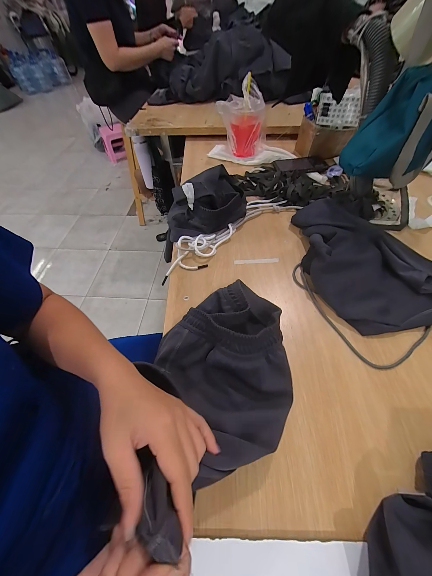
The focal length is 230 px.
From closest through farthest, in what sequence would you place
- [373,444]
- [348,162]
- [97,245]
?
[373,444], [348,162], [97,245]

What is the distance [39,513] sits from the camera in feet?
0.875

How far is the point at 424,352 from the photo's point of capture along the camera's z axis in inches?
14.53

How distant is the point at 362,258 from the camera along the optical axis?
1.399ft

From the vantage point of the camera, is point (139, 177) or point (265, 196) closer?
point (265, 196)

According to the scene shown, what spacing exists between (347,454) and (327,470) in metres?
0.034

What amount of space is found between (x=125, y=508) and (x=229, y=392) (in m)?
0.168

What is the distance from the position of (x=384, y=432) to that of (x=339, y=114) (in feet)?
2.642

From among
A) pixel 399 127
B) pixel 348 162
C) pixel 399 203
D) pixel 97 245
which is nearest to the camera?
pixel 399 127

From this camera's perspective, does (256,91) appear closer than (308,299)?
No

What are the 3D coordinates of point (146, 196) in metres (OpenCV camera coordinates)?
(-0.493, -0.655, 1.612)

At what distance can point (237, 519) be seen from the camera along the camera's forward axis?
0.269 m

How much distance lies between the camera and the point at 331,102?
2.142 feet

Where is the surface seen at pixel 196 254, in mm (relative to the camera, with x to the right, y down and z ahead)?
(-46, -77, 525)

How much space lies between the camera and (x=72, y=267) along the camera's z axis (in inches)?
62.59

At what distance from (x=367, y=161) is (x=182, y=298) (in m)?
0.446

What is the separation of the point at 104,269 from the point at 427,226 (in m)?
1.701

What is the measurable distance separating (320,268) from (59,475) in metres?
0.498

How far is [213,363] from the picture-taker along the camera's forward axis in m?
0.324

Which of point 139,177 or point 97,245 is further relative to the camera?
point 97,245

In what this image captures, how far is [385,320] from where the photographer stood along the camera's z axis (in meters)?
0.389

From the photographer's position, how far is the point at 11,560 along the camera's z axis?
0.236m

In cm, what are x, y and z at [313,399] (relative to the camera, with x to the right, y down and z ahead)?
(14.6, 16.8, 34.1)
